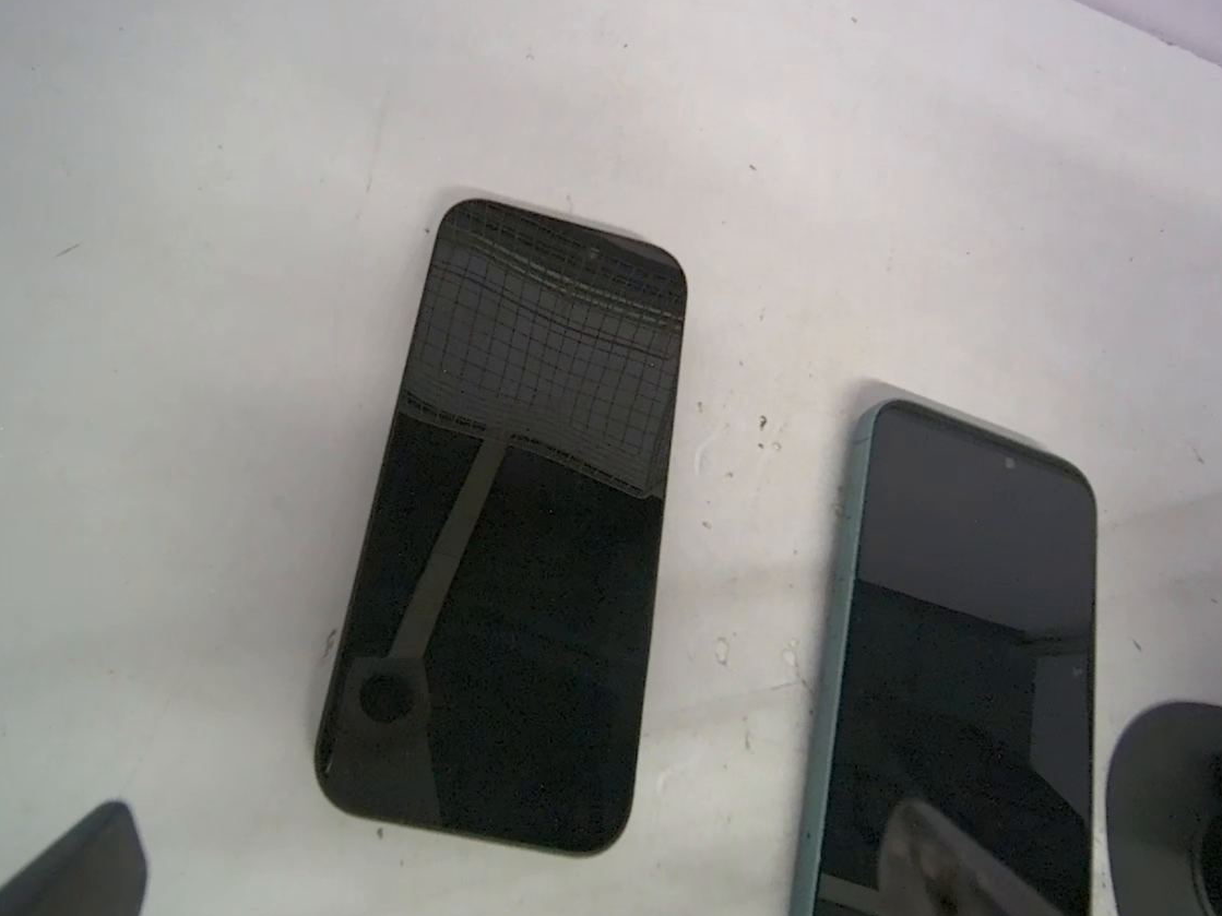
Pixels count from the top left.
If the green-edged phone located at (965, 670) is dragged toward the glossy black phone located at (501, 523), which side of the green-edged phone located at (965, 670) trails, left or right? Right
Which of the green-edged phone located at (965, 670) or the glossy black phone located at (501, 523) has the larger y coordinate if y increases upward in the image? The glossy black phone
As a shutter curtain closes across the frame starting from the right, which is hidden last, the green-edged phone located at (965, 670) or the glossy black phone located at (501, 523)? The glossy black phone
